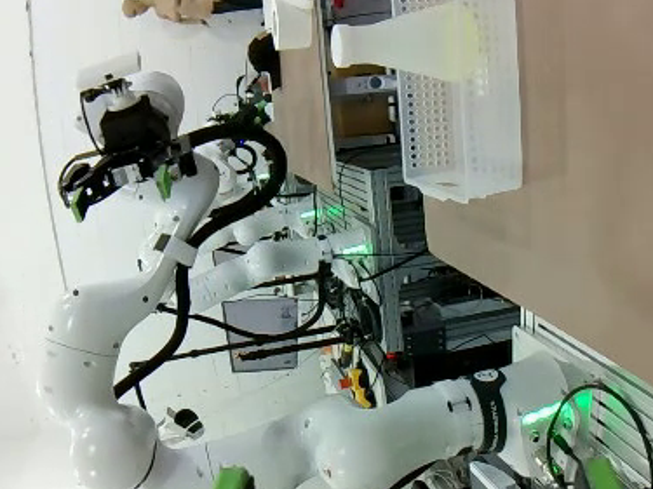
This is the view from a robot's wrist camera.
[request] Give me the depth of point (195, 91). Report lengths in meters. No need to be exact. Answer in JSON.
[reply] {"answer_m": 3.59}
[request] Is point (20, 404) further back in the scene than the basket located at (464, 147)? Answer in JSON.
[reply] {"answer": true}
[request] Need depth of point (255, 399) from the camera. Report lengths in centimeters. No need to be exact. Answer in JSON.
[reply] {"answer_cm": 382}
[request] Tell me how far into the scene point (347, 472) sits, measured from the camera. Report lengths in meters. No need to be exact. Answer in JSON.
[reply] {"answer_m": 0.76}
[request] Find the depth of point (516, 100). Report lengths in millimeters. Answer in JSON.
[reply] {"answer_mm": 673}
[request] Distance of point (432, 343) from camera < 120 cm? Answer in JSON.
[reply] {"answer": false}
